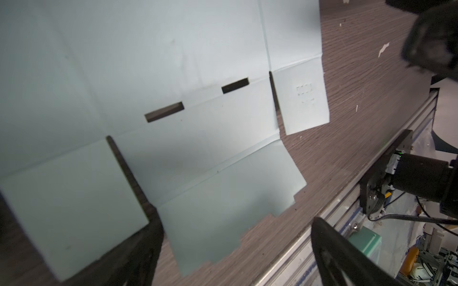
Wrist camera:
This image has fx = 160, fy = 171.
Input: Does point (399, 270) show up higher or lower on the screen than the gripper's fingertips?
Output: Lower.
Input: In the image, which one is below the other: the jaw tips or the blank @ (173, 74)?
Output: The jaw tips.
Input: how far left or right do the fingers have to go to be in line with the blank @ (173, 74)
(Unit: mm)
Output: 32mm left.
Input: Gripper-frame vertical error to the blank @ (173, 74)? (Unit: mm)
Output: 77mm up.
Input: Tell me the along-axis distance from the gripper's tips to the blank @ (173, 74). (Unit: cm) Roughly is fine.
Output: 3cm.
